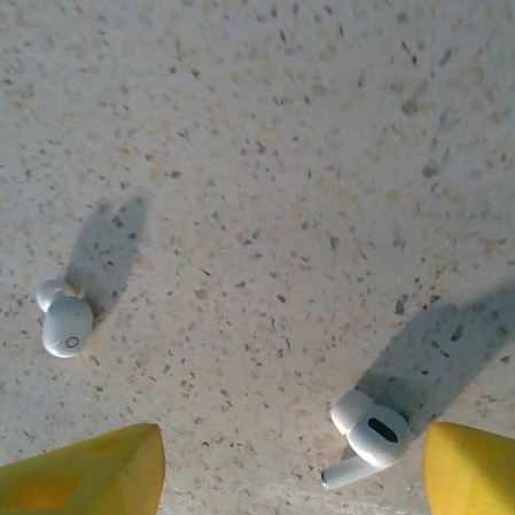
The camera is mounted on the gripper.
Prompt: How far is the earbud @ (69, 320) in front of your fingers, counting only the direction they point in centimeters? Round it.
Response: approx. 6cm

Prompt: teleop check: sideways distance from claw to the earbud @ (69, 320) in centimeters? Round it.
Response: left by 8cm

